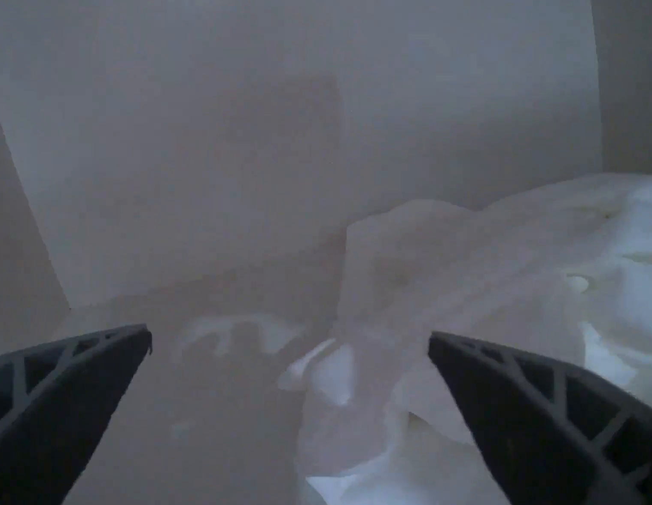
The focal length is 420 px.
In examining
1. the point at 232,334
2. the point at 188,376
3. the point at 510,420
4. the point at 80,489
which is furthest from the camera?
the point at 232,334

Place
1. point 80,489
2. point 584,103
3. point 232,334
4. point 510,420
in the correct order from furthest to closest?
point 584,103 → point 232,334 → point 80,489 → point 510,420

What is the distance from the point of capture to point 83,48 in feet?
1.583

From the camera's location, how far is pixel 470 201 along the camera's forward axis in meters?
0.701

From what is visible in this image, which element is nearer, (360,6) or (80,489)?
(80,489)

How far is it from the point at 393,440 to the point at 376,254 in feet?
0.897

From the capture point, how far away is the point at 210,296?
56.2 centimetres

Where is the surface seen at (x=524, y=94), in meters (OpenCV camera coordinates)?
(0.328, -0.254, 0.660)

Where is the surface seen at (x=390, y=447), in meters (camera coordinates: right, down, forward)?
(0.040, 0.119, 0.257)

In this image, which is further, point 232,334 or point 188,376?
point 232,334

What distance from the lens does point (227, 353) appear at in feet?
1.399

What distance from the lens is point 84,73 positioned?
493mm

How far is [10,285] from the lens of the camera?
1.501 ft

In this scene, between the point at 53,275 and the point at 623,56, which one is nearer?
the point at 53,275

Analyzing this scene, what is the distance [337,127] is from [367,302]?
286 mm

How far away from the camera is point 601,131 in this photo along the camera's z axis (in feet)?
2.345

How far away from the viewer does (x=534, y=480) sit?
0.074 metres

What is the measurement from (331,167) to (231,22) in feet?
0.819

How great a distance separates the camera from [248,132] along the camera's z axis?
0.575m

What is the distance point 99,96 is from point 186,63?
0.413 feet

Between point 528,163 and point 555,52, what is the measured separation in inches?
7.37

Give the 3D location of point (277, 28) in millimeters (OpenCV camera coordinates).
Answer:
(-63, -305, 537)

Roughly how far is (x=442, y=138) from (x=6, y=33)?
0.647 meters
